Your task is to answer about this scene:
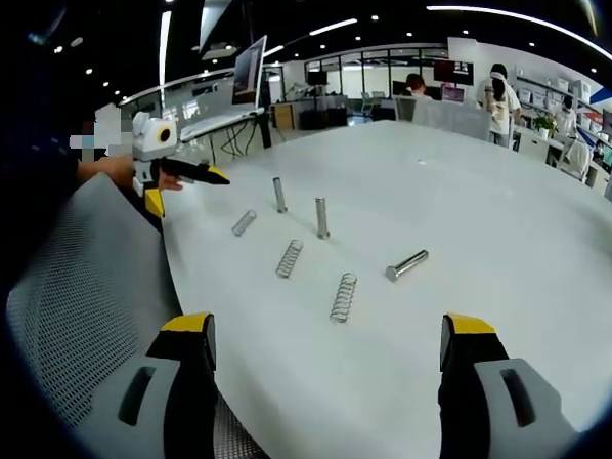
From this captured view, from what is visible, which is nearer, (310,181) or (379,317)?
(379,317)

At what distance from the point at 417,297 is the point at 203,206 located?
1.377 feet

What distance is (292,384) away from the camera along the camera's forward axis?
0.459ft

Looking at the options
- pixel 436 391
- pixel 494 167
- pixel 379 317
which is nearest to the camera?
pixel 436 391

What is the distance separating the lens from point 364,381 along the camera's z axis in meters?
0.133

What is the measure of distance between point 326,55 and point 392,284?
6515 millimetres

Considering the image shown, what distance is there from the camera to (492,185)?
35.2cm

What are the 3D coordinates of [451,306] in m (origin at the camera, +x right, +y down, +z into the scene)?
(0.141, 0.078, 0.168)

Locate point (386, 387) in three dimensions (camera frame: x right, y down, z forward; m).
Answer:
(0.058, 0.122, 0.125)

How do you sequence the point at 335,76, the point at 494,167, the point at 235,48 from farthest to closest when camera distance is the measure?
the point at 335,76 > the point at 235,48 > the point at 494,167

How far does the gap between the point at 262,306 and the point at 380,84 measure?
6161 mm

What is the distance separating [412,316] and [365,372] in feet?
0.230

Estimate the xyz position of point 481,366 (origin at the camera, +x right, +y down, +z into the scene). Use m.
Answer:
(0.061, 0.050, 0.046)

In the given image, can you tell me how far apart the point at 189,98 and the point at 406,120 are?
5.147 metres

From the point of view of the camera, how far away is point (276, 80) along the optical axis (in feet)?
16.382

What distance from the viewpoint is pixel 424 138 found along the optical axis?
70.6 centimetres

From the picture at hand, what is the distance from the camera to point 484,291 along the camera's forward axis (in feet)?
0.553

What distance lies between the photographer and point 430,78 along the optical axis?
375.6 cm

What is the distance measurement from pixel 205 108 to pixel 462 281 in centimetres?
597.3

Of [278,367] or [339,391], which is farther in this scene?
[278,367]

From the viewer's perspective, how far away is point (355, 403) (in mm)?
120

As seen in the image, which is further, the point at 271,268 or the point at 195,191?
the point at 195,191

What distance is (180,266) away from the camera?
272mm
